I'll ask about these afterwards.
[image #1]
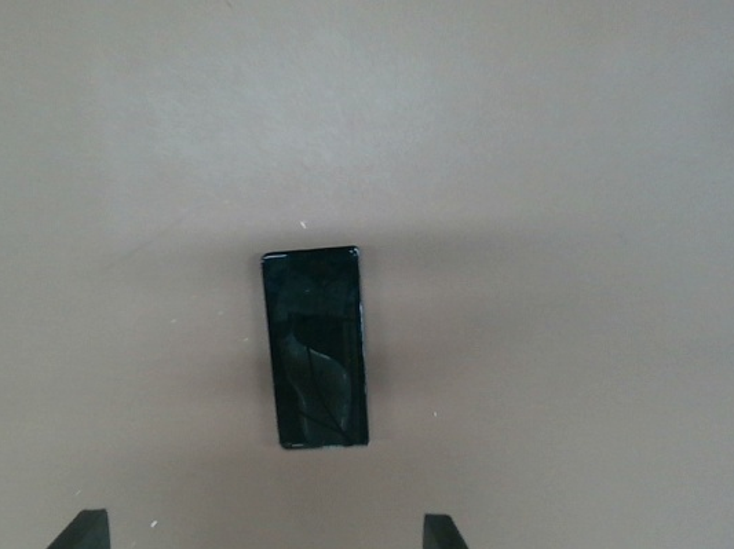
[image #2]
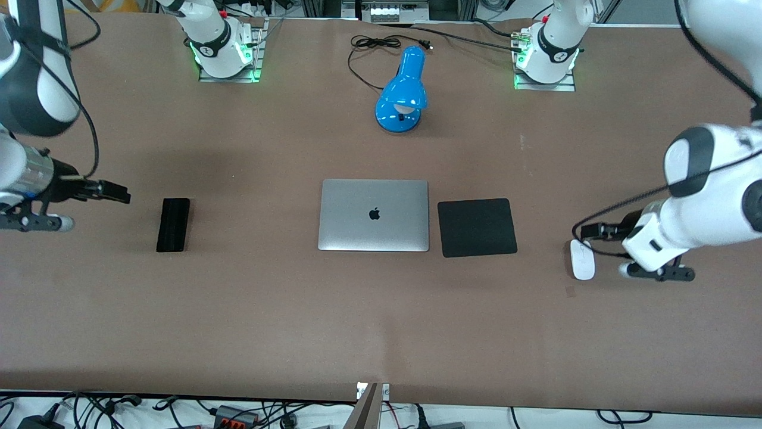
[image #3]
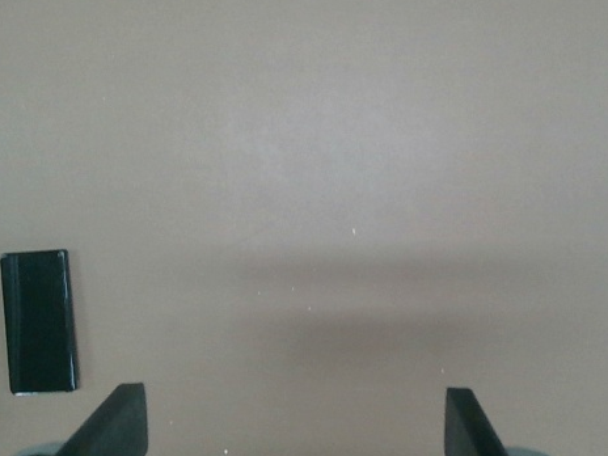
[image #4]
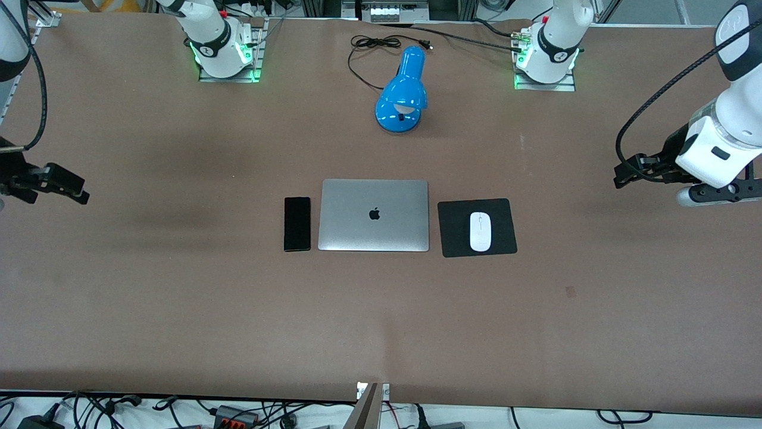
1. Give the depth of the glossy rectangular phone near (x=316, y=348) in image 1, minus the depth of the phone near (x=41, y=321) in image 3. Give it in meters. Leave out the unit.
-0.148
